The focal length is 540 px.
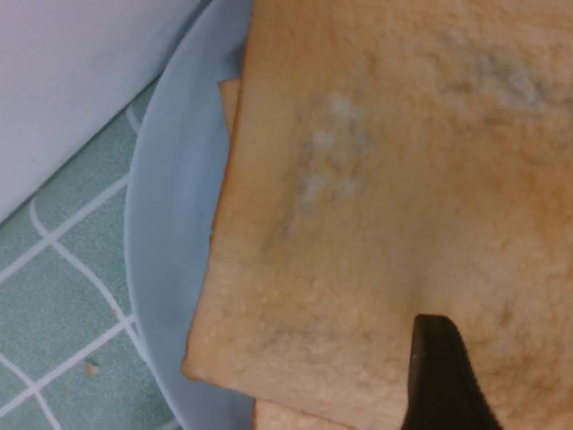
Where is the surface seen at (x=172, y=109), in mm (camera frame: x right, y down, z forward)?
(-33, -31, 162)

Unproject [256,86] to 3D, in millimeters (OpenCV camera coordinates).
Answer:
(-7, -30, 127)

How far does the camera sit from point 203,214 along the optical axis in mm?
173

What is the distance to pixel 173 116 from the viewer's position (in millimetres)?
163

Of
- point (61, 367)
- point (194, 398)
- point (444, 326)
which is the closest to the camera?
point (444, 326)

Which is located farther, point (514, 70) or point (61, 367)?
point (61, 367)

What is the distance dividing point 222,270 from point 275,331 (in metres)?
0.019

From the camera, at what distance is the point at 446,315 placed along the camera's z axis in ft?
0.387

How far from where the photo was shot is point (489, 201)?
0.115 meters

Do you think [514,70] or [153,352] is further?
[153,352]

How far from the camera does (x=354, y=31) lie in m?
0.121

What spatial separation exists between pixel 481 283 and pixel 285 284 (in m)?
0.044

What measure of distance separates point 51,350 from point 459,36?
17.7cm

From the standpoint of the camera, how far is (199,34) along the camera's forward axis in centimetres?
15.6

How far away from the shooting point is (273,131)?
12.6 centimetres

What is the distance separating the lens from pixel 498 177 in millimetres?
115

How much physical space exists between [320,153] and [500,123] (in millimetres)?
40

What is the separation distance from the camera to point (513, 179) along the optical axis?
0.114m

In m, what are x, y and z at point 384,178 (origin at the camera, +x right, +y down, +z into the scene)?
(0.022, -0.008, 0.120)

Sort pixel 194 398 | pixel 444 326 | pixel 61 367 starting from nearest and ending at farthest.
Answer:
pixel 444 326 → pixel 194 398 → pixel 61 367

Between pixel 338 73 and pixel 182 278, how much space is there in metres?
0.084

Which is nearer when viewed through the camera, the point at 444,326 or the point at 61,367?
the point at 444,326

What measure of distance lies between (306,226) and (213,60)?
6.4 centimetres
